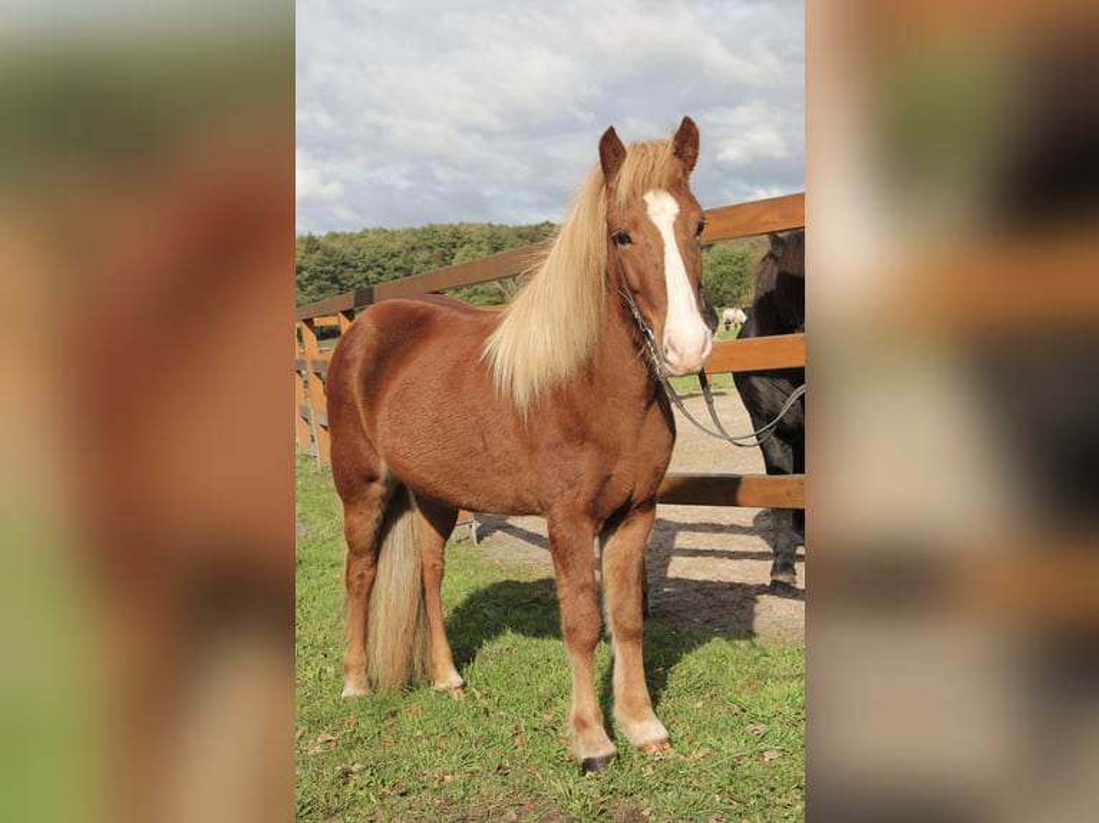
Prompt: What depth does the camera see the chestnut horse at <528, 433> at?
Response: Roughly 9.0 feet.

